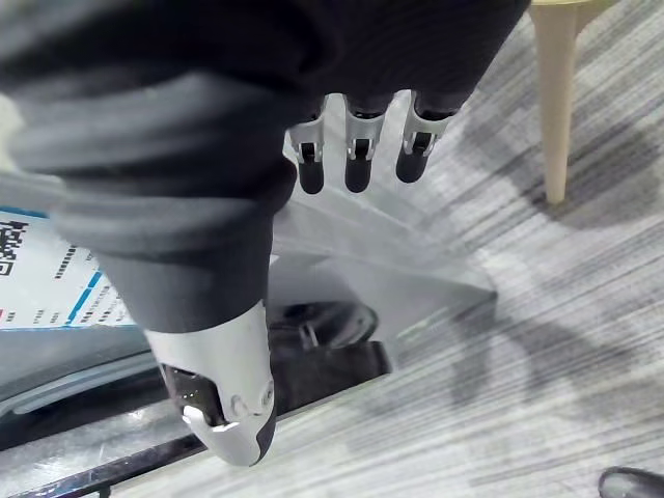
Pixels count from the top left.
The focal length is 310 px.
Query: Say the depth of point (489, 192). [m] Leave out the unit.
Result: 0.580
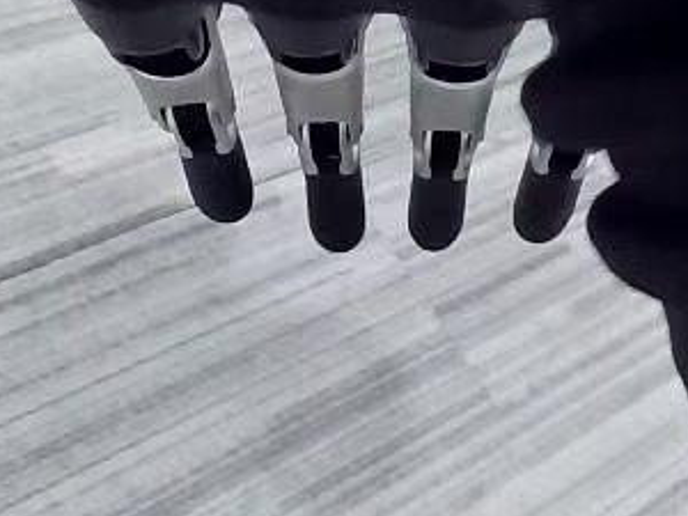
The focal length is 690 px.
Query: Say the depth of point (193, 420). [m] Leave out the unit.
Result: 0.609
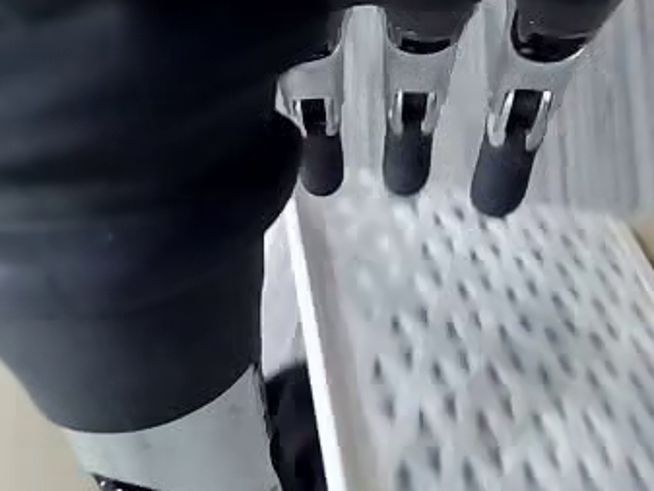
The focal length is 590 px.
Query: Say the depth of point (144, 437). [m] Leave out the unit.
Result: 0.104
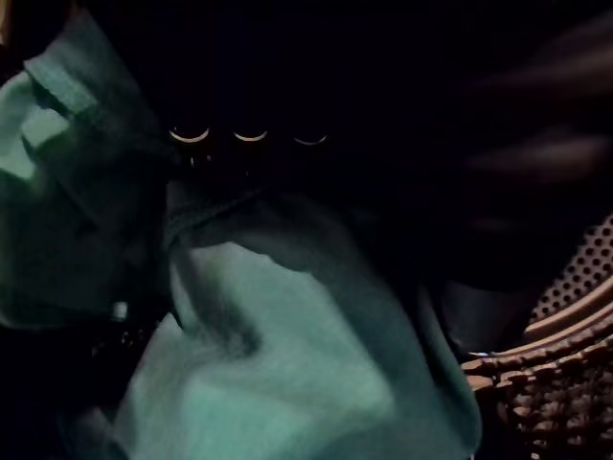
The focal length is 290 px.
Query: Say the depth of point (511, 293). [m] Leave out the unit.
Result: 0.100
